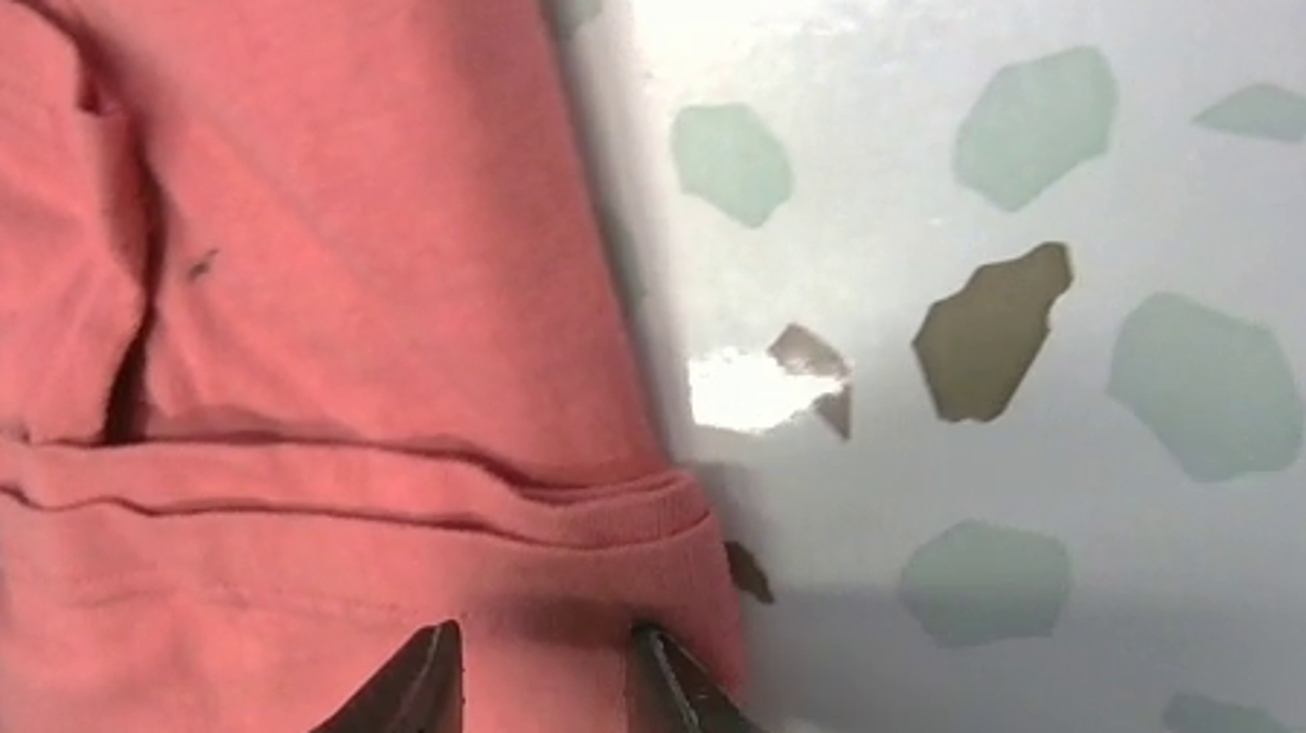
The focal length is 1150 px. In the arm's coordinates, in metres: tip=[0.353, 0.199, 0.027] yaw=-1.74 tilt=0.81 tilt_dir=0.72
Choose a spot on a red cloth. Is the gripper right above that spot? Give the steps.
Red cloth: at (152, 117)
Spot straight below the gripper: (562, 640)
Error right in the image ≈ -0.076 m
Error up in the image ≈ 0.063 m
Image right, in the arm's axes = (cos(yaw), sin(yaw)) = (cos(-1.74), sin(-1.74)) = (-0.168, -0.986)
Image up, in the arm's axes = (-sin(yaw), cos(yaw)) = (0.986, -0.168)
Move = error right * image right + error up * image up = -0.076 * (-0.168, -0.986) + 0.063 * (0.986, -0.168) = (0.075, 0.064) m
New position = tip + move = (0.353, 0.199) + (0.075, 0.064) = (0.428, 0.263) m
Length of the move = sqrt(0.075^2 + 0.064^2) = 0.099 m
Lined up (within 0.02 m)? 0.099 >= 0.02, so no
